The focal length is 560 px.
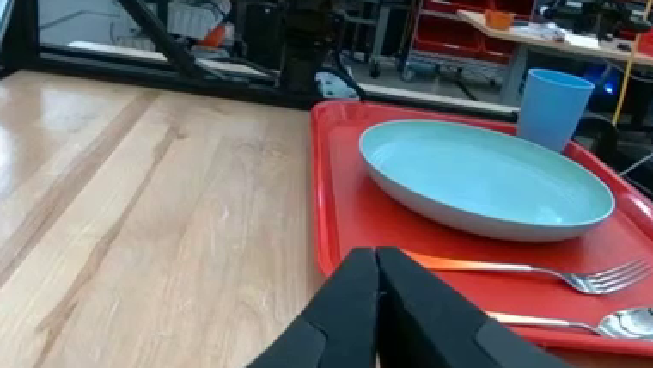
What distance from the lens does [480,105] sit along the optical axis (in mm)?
833

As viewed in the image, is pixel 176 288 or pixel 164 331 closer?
pixel 164 331

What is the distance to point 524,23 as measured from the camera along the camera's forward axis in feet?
8.609

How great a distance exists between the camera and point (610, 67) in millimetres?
3126

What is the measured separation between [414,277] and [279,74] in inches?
26.25

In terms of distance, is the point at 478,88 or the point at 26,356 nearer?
the point at 26,356

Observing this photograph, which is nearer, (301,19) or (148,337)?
(148,337)

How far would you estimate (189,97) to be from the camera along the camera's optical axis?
2.307 feet

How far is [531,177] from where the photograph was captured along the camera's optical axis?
593mm

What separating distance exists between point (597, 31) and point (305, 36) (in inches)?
93.04

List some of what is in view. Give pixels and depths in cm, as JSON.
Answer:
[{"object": "tray", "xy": [349, 205], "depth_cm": 49.5}, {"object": "plate", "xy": [487, 177], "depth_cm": 59.3}]

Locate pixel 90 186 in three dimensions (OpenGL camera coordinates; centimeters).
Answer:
(-19.4, -0.2, -45.1)

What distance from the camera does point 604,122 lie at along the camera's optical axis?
2.455 feet

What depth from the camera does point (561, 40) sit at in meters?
2.457

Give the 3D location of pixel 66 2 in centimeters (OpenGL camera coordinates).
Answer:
(-168.8, 117.3, -352.3)

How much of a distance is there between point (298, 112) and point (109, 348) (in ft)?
1.520

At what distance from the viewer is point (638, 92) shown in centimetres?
345.0

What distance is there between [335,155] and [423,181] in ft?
0.320
